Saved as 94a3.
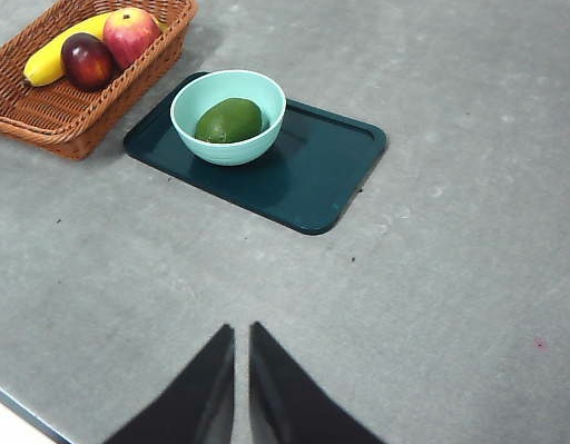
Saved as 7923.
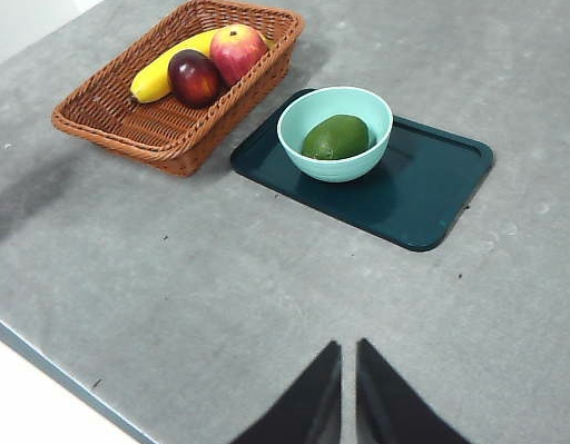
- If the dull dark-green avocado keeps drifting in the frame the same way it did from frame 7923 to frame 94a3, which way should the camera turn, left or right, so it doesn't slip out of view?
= left
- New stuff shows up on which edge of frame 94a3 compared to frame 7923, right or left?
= right
